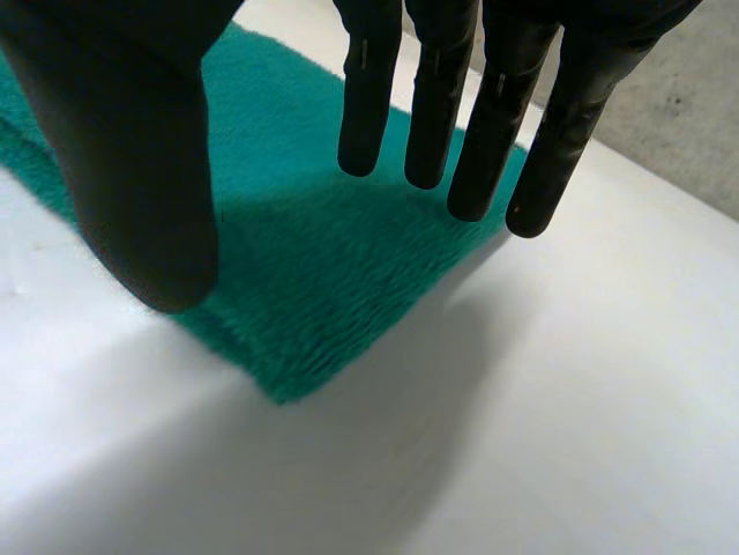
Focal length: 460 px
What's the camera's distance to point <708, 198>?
20.5 inches.
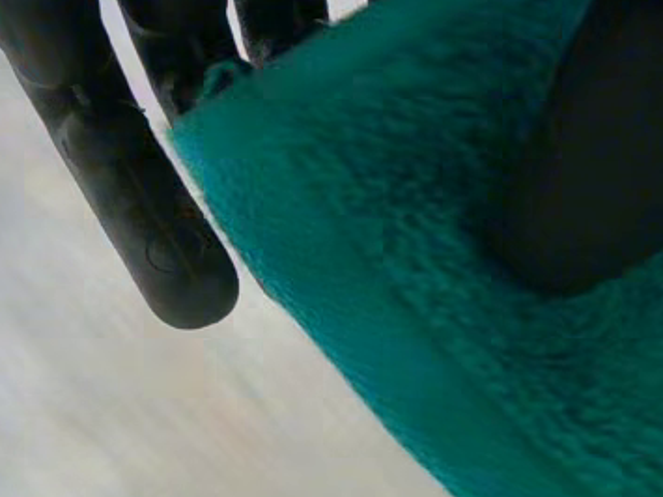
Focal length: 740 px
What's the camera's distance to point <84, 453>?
24.9 inches.
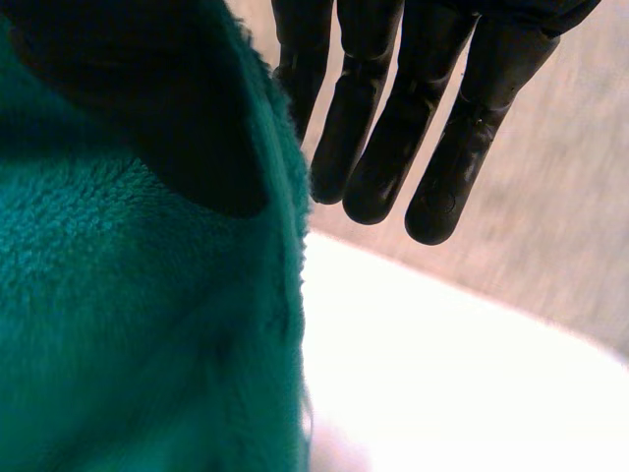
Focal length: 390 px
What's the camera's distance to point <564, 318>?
23.8 inches.
